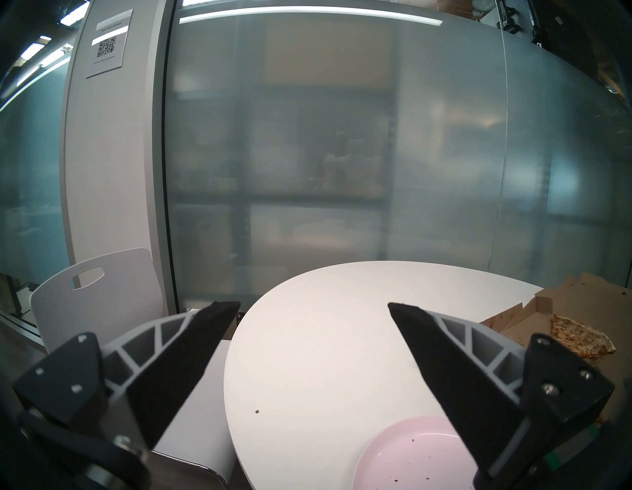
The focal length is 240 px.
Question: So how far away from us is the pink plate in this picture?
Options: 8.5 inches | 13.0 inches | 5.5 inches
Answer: 8.5 inches

